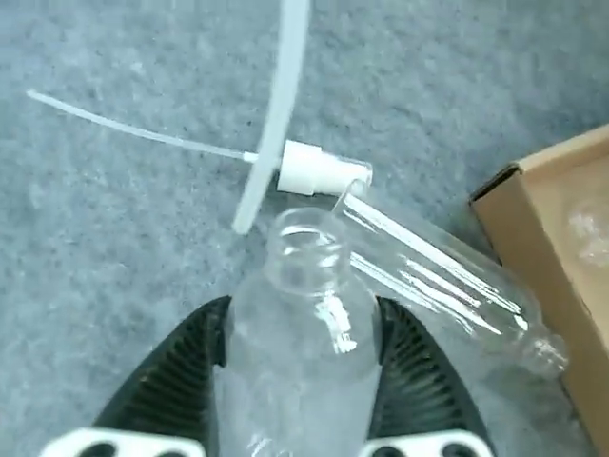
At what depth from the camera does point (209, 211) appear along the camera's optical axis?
196 millimetres

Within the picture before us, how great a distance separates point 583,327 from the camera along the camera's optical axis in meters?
0.164

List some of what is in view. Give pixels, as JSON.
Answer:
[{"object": "open bottle", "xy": [304, 276]}]

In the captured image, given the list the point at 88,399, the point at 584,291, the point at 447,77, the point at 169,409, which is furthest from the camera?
the point at 447,77

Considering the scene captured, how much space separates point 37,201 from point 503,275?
0.673 ft

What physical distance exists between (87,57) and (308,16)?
11.4cm

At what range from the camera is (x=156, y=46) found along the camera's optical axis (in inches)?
8.52

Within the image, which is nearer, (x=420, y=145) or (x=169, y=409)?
(x=169, y=409)

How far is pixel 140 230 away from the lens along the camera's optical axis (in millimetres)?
190

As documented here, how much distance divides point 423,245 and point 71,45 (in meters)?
0.195

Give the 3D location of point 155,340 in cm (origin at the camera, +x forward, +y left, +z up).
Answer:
(17.8, 6.6, -4.6)

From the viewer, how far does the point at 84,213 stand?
0.623 feet

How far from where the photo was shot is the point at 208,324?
11.2 centimetres

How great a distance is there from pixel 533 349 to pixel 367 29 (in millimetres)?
178

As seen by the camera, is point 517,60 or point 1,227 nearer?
point 1,227

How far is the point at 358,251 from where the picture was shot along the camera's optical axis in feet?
0.635

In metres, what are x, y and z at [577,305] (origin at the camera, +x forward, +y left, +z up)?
(0.164, -0.099, -0.029)

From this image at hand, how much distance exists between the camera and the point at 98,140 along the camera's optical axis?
0.656 feet
